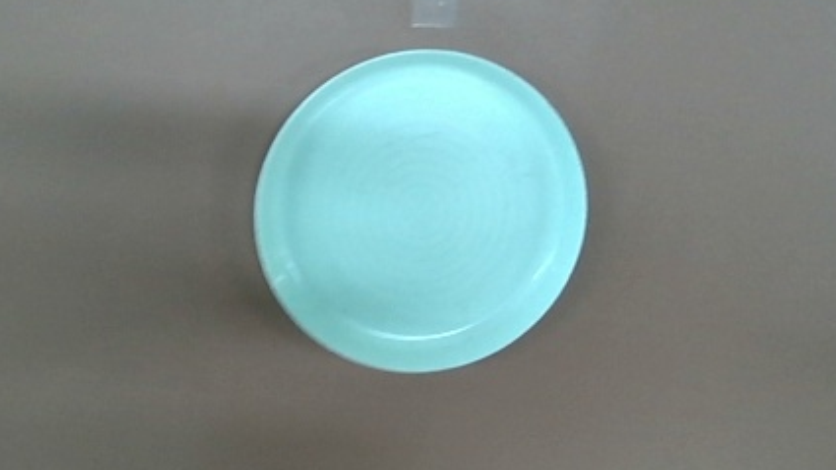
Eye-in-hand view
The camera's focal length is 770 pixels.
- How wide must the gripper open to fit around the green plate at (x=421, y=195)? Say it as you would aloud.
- seven inches
